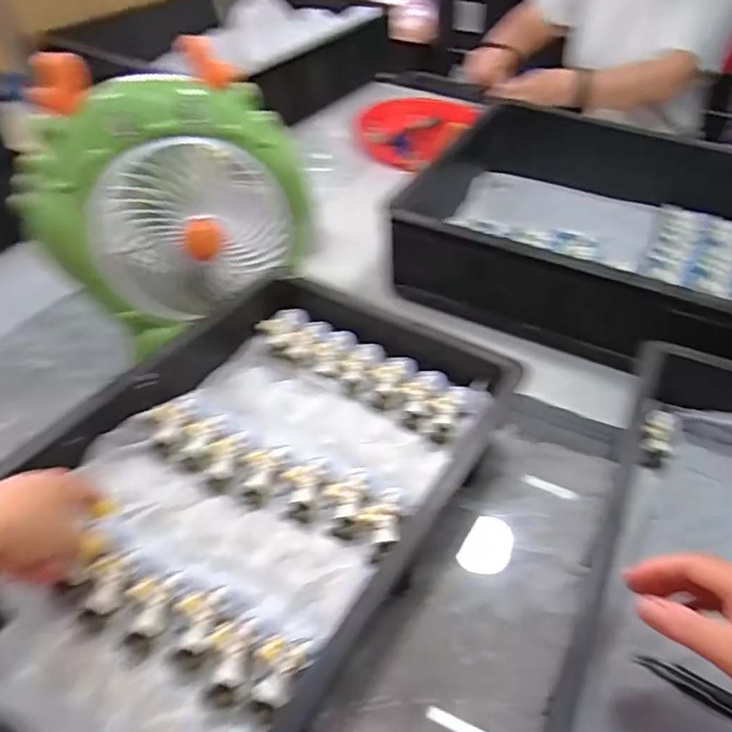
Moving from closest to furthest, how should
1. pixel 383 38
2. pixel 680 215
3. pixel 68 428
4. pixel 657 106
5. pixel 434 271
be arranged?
1. pixel 68 428
2. pixel 434 271
3. pixel 680 215
4. pixel 657 106
5. pixel 383 38

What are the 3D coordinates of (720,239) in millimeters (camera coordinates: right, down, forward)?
(518, -184, 730)

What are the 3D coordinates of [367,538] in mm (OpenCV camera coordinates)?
(4, 142, 427)

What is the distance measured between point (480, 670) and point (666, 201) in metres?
0.726

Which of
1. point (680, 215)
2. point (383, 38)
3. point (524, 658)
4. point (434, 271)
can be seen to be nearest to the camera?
point (524, 658)

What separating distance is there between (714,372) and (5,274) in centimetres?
87.7

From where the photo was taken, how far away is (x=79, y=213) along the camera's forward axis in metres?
0.538

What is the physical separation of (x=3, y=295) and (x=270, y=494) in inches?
21.26

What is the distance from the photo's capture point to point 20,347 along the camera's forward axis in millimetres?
678

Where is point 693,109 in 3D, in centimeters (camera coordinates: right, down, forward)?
(63.4, -49.2, 100.1)

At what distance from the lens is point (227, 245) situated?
1.973 feet

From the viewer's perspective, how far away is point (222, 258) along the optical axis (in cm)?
60.2

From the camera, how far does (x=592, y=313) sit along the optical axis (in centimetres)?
60.2

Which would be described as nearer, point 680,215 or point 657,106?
point 680,215

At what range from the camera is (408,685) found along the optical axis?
0.376m

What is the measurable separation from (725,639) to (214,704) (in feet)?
1.065

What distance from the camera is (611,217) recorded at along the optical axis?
0.798 metres

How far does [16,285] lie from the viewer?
2.617 ft

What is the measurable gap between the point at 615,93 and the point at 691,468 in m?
0.800

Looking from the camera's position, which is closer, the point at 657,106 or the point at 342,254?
the point at 342,254

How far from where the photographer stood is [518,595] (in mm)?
411

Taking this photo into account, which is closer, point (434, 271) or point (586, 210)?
point (434, 271)

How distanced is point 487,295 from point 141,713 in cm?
54.1
